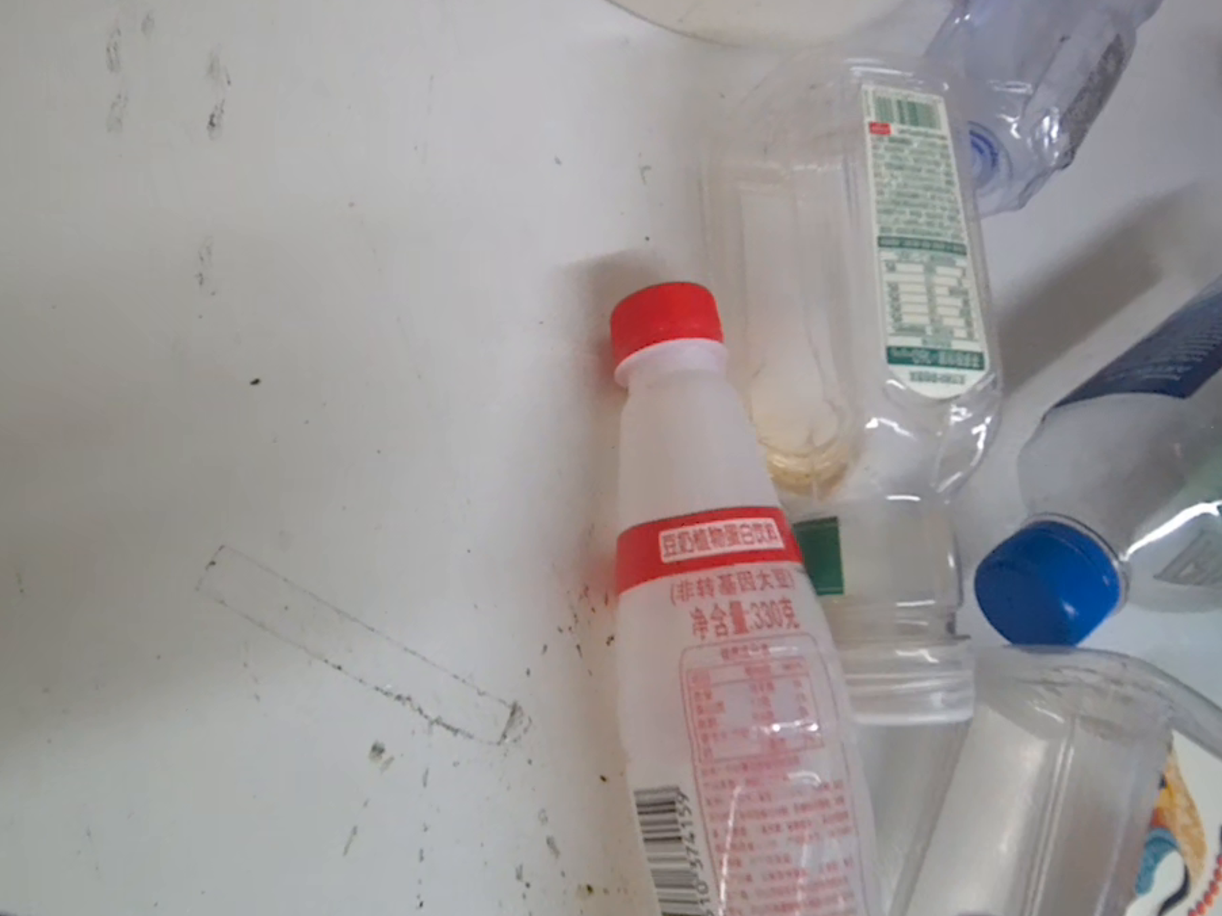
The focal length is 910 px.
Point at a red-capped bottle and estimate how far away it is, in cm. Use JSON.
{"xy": [756, 770], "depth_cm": 19.2}
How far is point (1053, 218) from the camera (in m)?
0.324
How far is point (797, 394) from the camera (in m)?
0.233
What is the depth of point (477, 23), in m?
0.271
